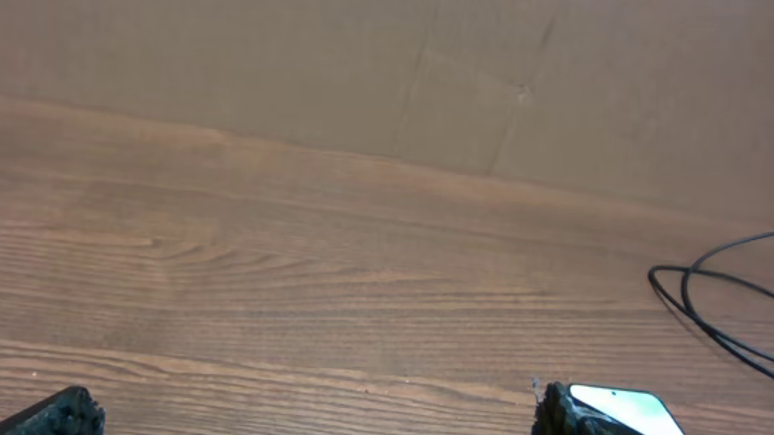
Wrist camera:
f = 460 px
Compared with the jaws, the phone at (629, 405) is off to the right.
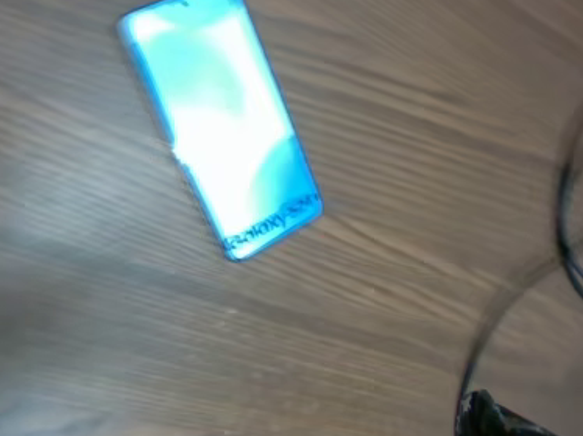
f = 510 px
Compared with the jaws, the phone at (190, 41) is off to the left.
